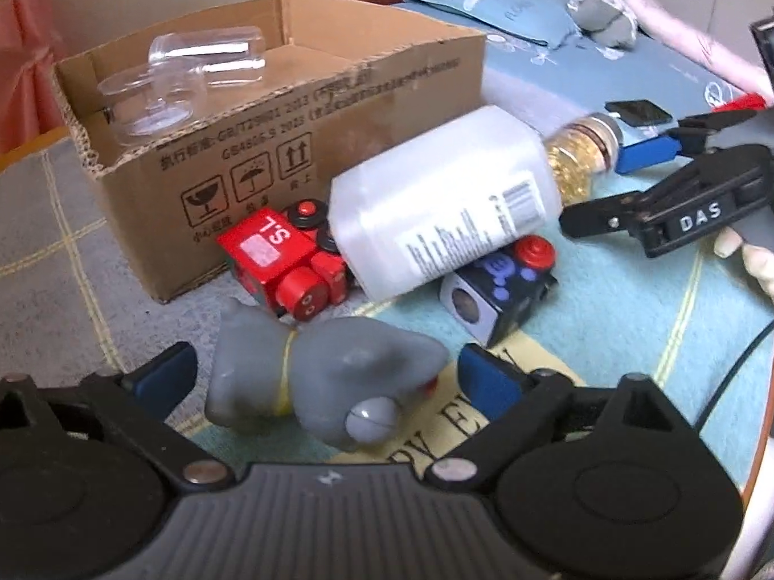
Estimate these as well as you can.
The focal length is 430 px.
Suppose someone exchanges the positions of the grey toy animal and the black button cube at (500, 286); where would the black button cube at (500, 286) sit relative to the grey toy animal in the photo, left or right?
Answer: Left
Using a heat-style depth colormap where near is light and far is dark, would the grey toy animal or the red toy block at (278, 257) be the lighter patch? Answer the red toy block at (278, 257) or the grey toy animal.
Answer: The grey toy animal
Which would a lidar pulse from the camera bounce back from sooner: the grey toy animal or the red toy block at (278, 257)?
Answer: The grey toy animal
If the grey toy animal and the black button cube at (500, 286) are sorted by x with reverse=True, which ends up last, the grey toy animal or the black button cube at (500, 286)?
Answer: The grey toy animal
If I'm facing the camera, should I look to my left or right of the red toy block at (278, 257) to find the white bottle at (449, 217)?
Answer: Left
